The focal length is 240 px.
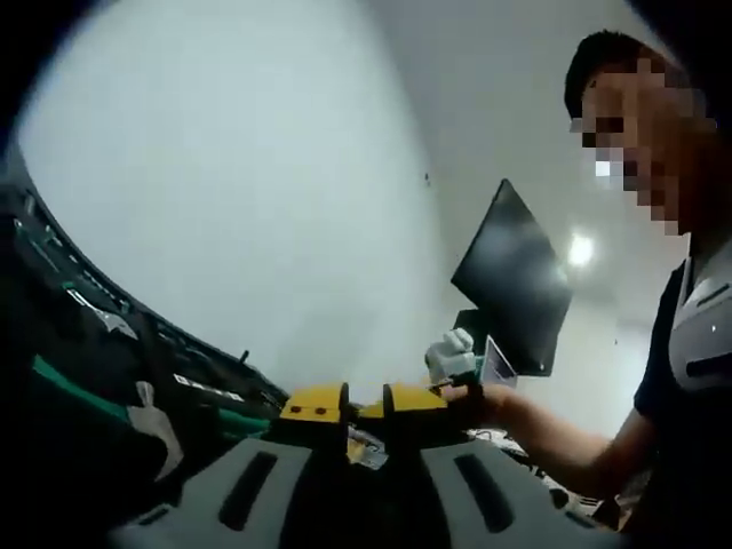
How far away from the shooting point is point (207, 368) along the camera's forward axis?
0.27 metres

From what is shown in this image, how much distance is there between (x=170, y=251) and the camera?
436mm

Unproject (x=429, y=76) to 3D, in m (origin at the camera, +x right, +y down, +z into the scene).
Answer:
(0.389, -1.290, 1.153)

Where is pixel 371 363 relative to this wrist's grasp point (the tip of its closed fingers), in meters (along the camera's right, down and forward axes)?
(0.010, 0.465, 1.208)

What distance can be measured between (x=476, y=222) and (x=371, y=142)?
4.258 ft

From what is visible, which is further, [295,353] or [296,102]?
[295,353]

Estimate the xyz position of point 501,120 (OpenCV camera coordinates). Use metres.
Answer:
(0.858, -0.998, 1.172)

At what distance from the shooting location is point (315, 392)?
90 mm

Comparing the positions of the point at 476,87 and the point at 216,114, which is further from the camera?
the point at 476,87

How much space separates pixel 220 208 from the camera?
1.766 ft

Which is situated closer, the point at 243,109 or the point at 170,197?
the point at 170,197

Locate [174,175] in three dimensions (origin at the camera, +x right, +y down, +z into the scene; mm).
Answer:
(-465, -234, 400)

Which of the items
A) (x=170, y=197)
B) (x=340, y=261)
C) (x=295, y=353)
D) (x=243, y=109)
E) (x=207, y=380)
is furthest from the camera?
(x=340, y=261)

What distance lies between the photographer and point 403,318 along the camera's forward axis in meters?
1.59

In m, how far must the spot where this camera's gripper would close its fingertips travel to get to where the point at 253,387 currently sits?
0.32

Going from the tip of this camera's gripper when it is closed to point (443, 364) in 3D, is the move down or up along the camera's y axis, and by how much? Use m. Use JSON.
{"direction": "down", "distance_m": 0.077}

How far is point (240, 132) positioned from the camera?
1.724 feet

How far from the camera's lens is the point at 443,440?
0.06 m

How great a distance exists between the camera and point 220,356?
397 mm

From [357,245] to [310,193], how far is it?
0.35m

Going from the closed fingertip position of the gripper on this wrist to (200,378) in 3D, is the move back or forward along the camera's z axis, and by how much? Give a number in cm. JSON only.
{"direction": "forward", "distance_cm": 9.5}

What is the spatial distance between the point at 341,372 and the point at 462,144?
65.47 inches

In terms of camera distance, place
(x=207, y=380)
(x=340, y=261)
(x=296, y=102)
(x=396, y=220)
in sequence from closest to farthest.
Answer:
(x=207, y=380), (x=296, y=102), (x=340, y=261), (x=396, y=220)

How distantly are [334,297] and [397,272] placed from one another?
21.40 inches

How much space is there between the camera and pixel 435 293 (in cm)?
205.9

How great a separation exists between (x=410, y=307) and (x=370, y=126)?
117.4cm

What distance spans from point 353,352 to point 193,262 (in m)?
0.88
